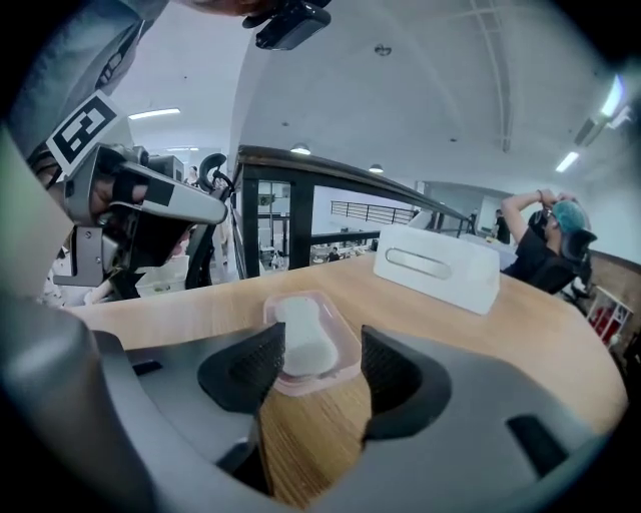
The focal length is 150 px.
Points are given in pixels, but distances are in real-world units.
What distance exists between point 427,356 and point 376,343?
2.8 centimetres

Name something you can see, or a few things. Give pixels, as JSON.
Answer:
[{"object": "pink soap dish", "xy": [342, 373]}, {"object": "white box", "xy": [437, 265]}, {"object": "wooden tabletop", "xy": [190, 300]}]

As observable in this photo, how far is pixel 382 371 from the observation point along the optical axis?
0.208 feet

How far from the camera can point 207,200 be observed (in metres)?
0.107

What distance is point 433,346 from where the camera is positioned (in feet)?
0.177

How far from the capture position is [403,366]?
49mm

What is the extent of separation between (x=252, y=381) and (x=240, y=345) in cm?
2.0

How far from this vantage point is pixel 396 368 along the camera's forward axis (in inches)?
2.10

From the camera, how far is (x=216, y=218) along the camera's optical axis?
4.65 inches

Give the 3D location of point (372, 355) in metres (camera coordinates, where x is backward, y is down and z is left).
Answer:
(-0.073, 0.056, -0.028)

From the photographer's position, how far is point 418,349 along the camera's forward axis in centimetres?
5.4

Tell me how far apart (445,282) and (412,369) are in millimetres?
294

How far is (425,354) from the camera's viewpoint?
0.160 ft

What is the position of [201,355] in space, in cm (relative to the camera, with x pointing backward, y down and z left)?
(-4.4, 3.9, 4.7)
